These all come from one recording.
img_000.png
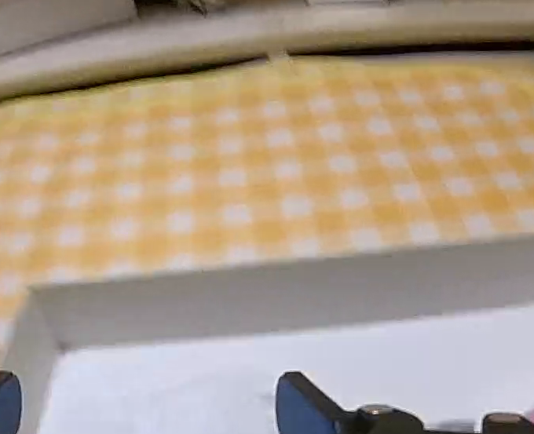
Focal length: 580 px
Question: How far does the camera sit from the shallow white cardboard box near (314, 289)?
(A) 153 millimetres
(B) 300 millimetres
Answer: B

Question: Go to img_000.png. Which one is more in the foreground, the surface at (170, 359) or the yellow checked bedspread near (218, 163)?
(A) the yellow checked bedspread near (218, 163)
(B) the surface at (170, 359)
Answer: B

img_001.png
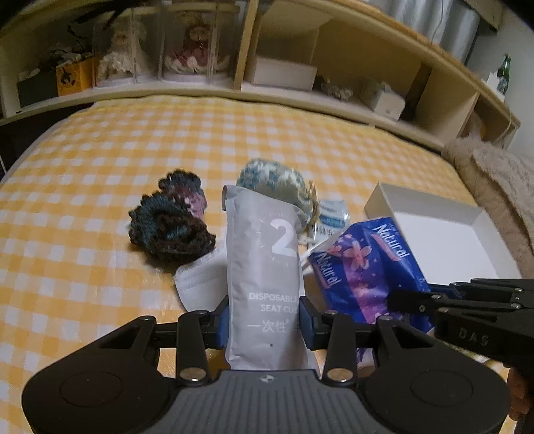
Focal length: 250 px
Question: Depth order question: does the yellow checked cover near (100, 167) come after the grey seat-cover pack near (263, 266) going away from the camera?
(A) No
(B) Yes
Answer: B

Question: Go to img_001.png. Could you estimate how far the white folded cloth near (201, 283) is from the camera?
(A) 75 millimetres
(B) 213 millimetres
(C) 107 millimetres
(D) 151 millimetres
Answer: B

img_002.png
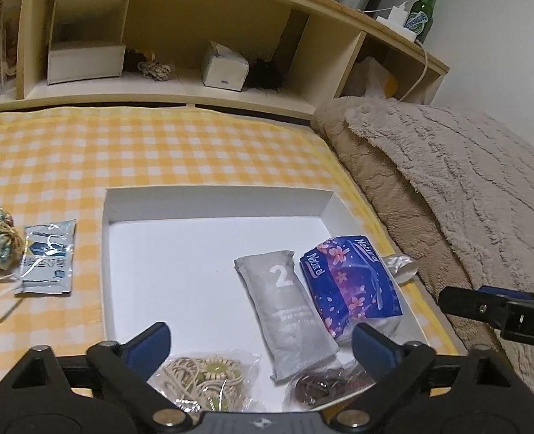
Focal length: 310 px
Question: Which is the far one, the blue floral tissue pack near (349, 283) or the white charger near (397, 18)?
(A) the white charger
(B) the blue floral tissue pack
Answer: A

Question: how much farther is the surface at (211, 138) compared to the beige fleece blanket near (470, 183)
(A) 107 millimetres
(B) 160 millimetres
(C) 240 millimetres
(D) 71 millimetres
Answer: A

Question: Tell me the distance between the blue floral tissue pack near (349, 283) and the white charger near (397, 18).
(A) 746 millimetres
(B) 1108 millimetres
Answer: A

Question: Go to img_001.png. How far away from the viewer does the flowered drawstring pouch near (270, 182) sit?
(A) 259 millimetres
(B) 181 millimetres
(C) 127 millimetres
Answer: A

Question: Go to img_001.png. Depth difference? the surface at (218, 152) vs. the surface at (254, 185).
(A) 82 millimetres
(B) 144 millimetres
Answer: A

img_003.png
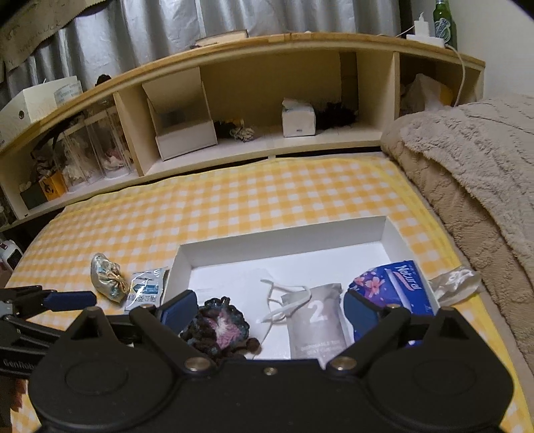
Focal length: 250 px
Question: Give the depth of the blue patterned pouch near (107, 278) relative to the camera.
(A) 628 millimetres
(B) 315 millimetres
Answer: B

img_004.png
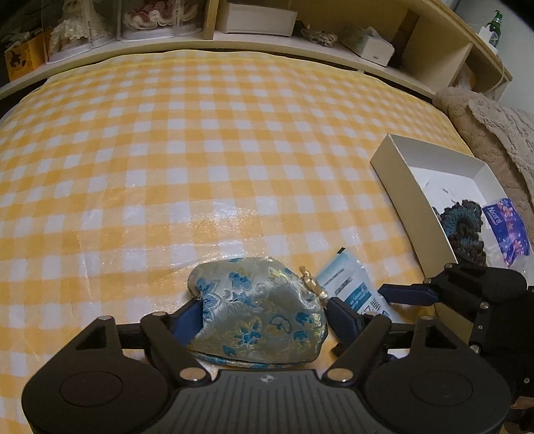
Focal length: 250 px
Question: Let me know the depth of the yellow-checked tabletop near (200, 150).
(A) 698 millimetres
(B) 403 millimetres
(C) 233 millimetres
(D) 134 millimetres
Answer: C

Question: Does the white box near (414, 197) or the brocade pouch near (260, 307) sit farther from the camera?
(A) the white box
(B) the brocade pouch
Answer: A

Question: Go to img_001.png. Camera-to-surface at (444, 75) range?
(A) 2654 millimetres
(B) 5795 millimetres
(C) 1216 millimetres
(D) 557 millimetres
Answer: D

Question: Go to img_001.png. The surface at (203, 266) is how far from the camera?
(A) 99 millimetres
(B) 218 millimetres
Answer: B

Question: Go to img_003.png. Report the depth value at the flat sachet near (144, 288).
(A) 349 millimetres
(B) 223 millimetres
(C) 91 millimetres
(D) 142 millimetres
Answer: A

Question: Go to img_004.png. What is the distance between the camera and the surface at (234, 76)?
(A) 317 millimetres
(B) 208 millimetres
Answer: A

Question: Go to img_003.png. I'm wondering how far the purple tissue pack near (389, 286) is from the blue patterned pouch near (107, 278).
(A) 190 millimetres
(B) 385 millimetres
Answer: B

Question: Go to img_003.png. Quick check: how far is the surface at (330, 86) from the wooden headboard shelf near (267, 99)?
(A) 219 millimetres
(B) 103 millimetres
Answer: A

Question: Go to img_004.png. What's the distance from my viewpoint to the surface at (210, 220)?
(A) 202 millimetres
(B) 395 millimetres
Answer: A

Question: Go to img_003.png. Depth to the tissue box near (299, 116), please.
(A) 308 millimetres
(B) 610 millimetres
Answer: B

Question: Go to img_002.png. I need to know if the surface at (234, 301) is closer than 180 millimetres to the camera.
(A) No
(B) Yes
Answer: A

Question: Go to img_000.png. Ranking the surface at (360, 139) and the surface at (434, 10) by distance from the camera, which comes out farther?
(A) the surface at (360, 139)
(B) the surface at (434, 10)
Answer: B

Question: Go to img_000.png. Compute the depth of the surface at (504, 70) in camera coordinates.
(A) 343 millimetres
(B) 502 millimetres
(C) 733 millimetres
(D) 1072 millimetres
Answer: B

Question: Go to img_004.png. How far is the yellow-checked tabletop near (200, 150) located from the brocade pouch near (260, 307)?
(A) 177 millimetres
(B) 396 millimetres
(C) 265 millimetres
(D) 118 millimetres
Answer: A

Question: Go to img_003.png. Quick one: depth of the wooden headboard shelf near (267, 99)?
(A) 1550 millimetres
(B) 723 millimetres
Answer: B

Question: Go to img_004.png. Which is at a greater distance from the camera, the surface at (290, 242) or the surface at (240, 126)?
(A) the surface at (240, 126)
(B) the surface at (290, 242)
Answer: A

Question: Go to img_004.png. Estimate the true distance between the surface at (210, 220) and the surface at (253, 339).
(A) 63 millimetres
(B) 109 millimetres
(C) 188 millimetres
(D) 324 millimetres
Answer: B

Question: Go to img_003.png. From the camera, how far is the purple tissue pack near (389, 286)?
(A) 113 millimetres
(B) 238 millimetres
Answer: B

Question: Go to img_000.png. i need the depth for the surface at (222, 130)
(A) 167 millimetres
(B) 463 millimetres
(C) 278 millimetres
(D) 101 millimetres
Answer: B

